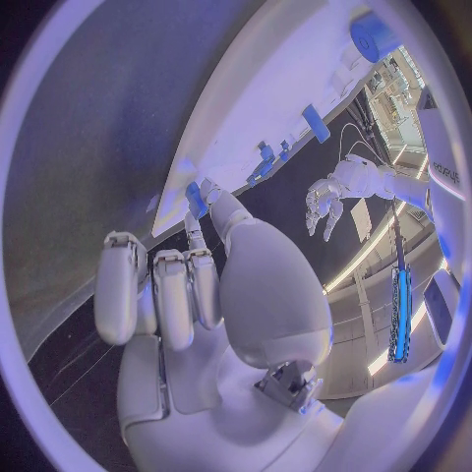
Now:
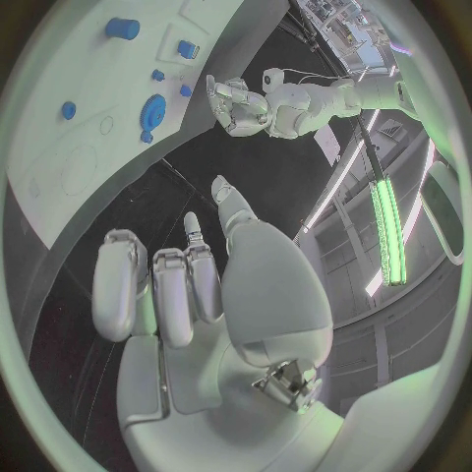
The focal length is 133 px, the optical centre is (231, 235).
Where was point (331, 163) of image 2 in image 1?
[361, 240]
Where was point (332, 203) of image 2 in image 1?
[353, 275]
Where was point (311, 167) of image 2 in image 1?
[343, 239]
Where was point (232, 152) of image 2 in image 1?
[279, 204]
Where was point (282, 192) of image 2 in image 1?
[313, 254]
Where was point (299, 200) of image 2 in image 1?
[326, 266]
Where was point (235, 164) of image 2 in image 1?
[279, 215]
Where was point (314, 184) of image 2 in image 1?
[342, 255]
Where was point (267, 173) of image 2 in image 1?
[304, 233]
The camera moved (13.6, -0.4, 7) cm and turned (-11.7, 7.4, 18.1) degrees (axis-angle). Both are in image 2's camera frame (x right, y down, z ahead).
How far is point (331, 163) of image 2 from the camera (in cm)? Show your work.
Match in image 1: (361, 240)
Lens distortion: too large to triangulate
Estimated depth ≈ 99.2 cm
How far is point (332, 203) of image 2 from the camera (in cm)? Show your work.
Match in image 1: (353, 275)
Lens distortion: too large to triangulate
Estimated depth ≈ 242.6 cm
